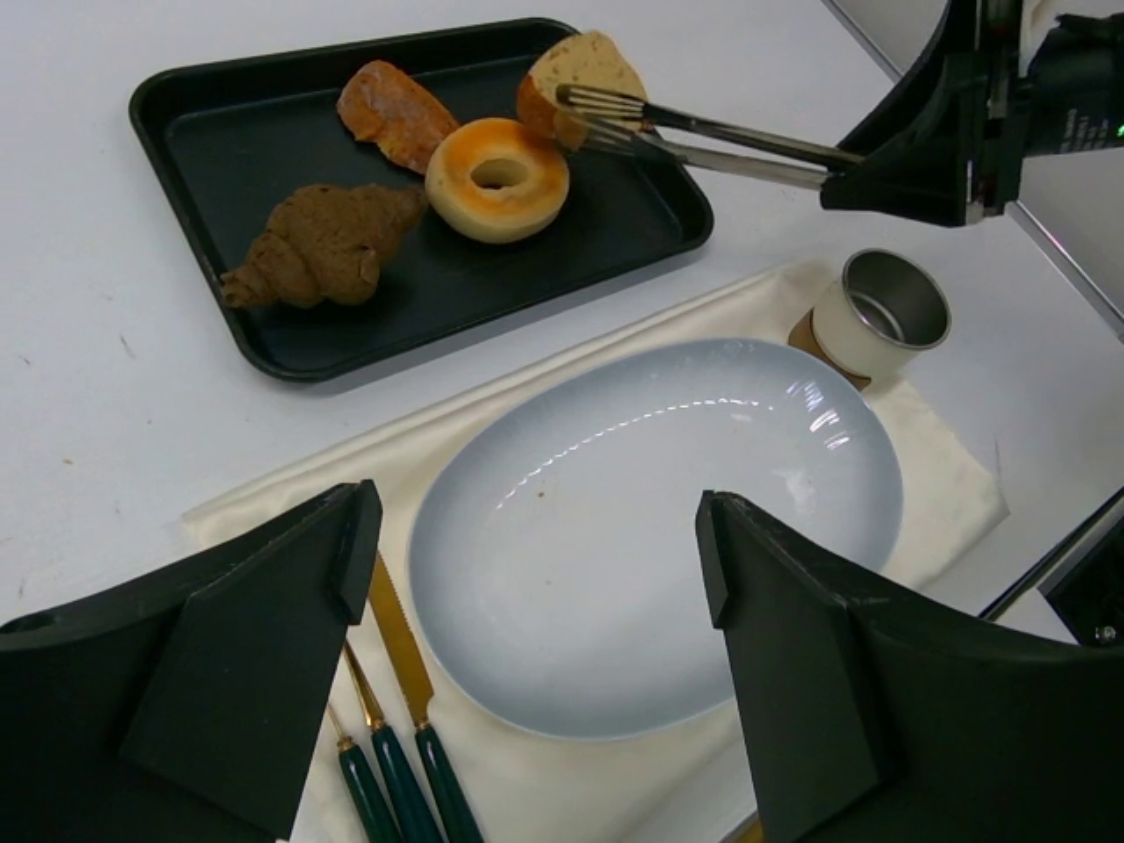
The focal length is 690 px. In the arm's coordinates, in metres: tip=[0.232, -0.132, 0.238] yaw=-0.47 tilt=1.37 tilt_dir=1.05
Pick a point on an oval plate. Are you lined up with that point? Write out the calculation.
Oval plate: at (555, 575)
Spot straight below the gripper: (433, 655)
Gap right in the picture ≈ 0.063 m
Gap up in the picture ≈ 0.049 m
Picture right, in the arm's axes = (cos(yaw), sin(yaw)) = (cos(-0.47), sin(-0.47)) = (0.892, -0.453)
Picture up, in the arm's axes = (-sin(yaw), cos(yaw)) = (0.453, 0.892)
Move = gap right · picture right + gap up · picture up = 0.063 · (0.892, -0.453) + 0.049 · (0.453, 0.892) = (0.078, 0.015) m
New position = tip + move = (0.232, -0.132) + (0.078, 0.015) = (0.310, -0.117) m
Length of the move = √(0.078² + 0.015²) = 0.079 m
Lined up (within 0.02 m)? 0.079 ≥ 0.02, so no
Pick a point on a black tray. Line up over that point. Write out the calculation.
Black tray: at (239, 132)
Spot straight below the gripper: (433, 655)
Gap right in the picture ≈ -0.157 m
Gap up in the picture ≈ 0.323 m
Picture right, in the arm's axes = (cos(yaw), sin(yaw)) = (cos(-0.47), sin(-0.47)) = (0.892, -0.453)
Picture up, in the arm's axes = (-sin(yaw), cos(yaw)) = (0.453, 0.892)
Move = gap right · picture right + gap up · picture up = -0.157 · (0.892, -0.453) + 0.323 · (0.453, 0.892) = (0.006, 0.359) m
New position = tip + move = (0.232, -0.132) + (0.006, 0.359) = (0.238, 0.227) m
Length of the move = √(0.006² + 0.359²) = 0.359 m
Lined up before the move (within 0.02 m)? 0.359 ≥ 0.02, so no
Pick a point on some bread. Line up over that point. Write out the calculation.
Bread: at (587, 57)
Spot straight below the gripper: (433, 655)
Gap right in the picture ≈ 0.055 m
Gap up in the picture ≈ 0.361 m
Picture right, in the arm's axes = (cos(yaw), sin(yaw)) = (cos(-0.47), sin(-0.47)) = (0.892, -0.453)
Picture up, in the arm's axes = (-sin(yaw), cos(yaw)) = (0.453, 0.892)
Move = gap right · picture right + gap up · picture up = 0.055 · (0.892, -0.453) + 0.361 · (0.453, 0.892) = (0.213, 0.297) m
New position = tip + move = (0.232, -0.132) + (0.213, 0.297) = (0.445, 0.165) m
Length of the move = √(0.213² + 0.297²) = 0.365 m
Lined up before the move (within 0.02 m)? 0.365 ≥ 0.02, so no
